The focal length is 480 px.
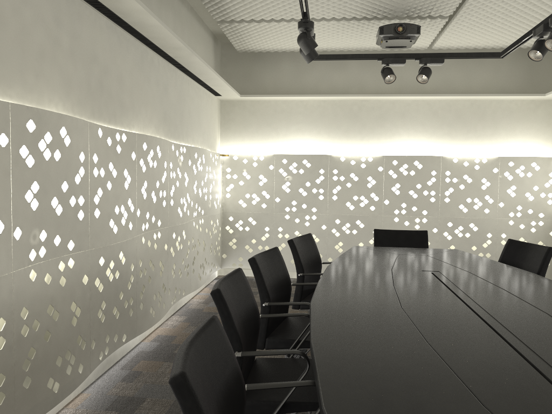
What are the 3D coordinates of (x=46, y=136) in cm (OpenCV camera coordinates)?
(-104, -32, 216)

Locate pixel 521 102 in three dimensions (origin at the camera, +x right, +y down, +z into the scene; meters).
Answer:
(2.62, -1.11, 5.10)

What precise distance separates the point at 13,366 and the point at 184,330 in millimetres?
1738

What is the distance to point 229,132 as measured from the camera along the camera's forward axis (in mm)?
5483

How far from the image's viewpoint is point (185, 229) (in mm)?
3990

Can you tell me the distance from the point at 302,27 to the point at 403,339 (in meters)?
2.00

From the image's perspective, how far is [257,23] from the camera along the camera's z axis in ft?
13.8

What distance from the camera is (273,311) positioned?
2.42 metres

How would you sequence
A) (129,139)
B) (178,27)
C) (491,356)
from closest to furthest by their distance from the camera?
(491,356) < (129,139) < (178,27)

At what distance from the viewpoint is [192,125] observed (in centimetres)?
441

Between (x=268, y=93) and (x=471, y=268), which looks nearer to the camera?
(x=471, y=268)

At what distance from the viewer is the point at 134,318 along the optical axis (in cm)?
304

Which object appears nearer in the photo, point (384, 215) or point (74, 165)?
point (74, 165)

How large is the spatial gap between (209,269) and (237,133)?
1592 millimetres

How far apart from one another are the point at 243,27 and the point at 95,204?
2507mm

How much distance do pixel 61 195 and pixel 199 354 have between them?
1.39m

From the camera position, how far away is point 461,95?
16.2ft

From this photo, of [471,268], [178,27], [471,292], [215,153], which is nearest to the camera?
[471,292]

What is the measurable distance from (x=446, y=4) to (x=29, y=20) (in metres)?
2.98

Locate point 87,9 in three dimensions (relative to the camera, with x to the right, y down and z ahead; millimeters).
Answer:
(-981, -1028, 2488)

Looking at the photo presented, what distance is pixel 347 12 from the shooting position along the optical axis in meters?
3.89

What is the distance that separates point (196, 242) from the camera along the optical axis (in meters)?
4.43

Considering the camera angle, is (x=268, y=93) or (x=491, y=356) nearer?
(x=491, y=356)
